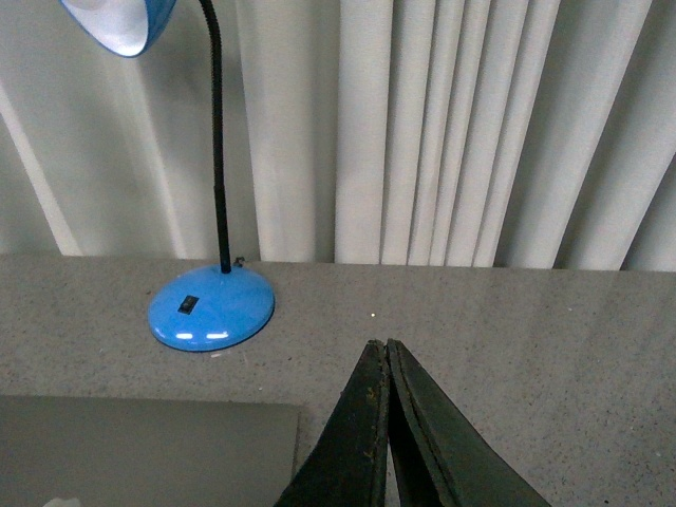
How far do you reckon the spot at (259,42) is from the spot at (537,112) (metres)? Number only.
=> 0.318
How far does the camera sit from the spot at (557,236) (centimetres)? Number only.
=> 54.7
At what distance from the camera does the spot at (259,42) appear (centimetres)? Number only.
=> 41.6
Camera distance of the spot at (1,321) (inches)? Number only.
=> 18.4
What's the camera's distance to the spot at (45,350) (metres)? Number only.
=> 0.432
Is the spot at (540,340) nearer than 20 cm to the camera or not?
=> No.
